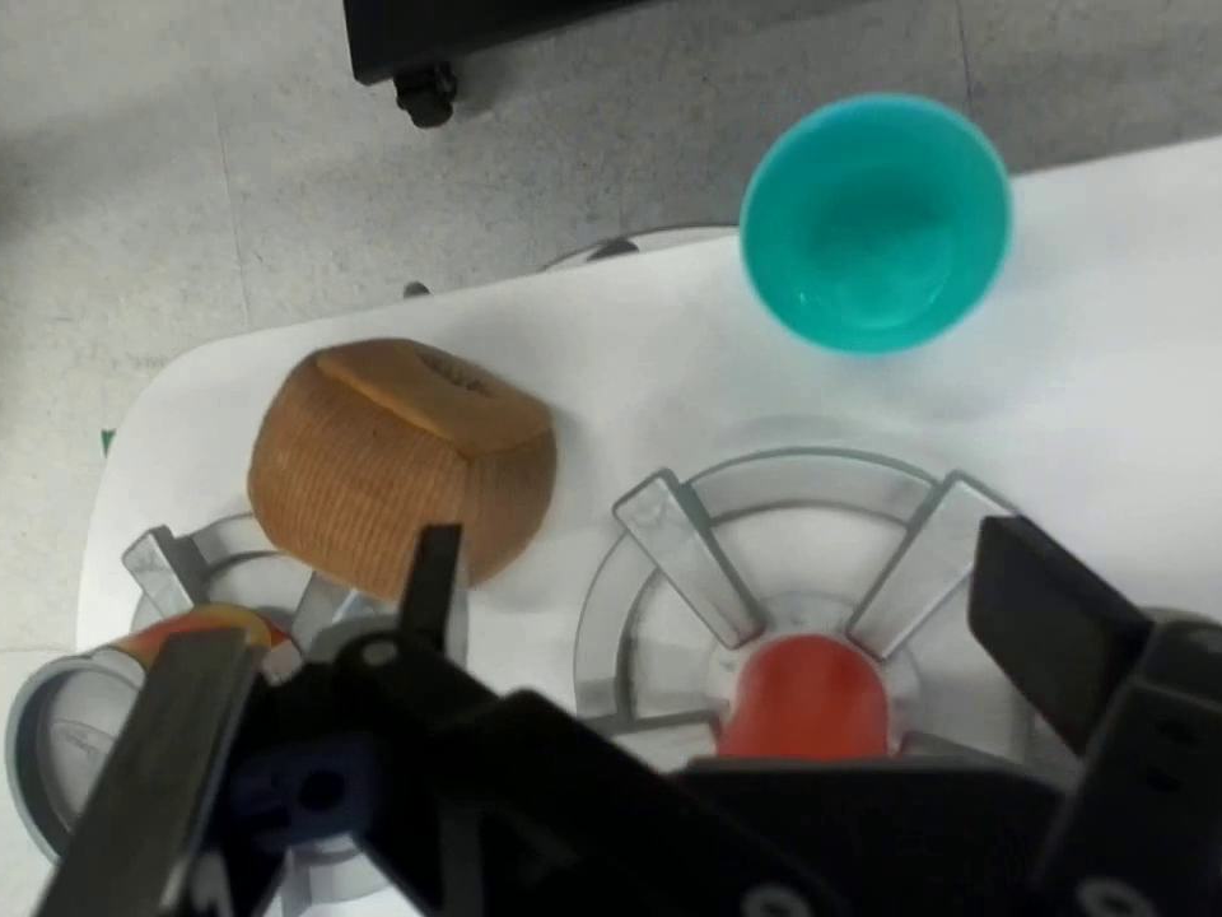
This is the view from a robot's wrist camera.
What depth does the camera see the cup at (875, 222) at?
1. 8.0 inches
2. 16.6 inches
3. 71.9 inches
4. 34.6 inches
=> 1
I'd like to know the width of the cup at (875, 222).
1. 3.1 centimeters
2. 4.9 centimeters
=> 2
